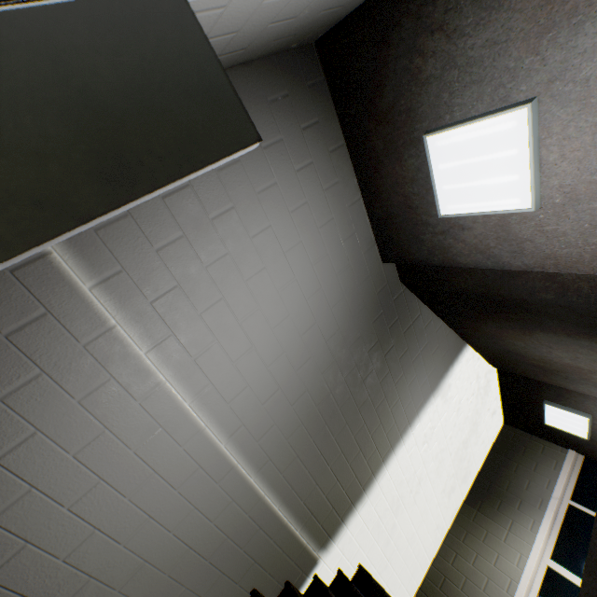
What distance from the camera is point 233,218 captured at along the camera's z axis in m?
1.70

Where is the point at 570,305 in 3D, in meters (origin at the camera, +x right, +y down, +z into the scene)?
(1.73, 0.04, 1.90)

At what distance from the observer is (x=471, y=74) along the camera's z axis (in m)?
1.42

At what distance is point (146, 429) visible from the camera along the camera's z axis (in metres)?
1.57

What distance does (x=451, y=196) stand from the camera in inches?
69.9

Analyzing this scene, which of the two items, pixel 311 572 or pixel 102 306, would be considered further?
pixel 311 572

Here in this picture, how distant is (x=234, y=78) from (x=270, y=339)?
4.92ft

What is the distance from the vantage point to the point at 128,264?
141cm

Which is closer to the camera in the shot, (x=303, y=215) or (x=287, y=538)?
(x=303, y=215)

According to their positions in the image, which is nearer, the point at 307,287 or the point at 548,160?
the point at 548,160

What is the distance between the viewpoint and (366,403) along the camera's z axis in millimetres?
2727

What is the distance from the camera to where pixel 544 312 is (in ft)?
7.05

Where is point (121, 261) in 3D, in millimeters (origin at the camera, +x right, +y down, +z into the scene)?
(-826, -172, 1395)

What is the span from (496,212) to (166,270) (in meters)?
1.80

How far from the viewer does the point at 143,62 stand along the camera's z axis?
657 mm

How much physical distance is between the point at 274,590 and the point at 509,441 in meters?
4.63

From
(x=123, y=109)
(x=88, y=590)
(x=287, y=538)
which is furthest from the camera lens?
(x=287, y=538)

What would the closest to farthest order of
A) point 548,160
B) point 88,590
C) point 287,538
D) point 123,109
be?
1. point 123,109
2. point 548,160
3. point 88,590
4. point 287,538

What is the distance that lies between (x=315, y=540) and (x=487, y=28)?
11.6 ft

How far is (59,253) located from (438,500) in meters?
4.99

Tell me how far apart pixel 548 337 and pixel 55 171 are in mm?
3307

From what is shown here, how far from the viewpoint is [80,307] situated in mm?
1323

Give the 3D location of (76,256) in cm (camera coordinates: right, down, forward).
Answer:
(-96, -18, 129)
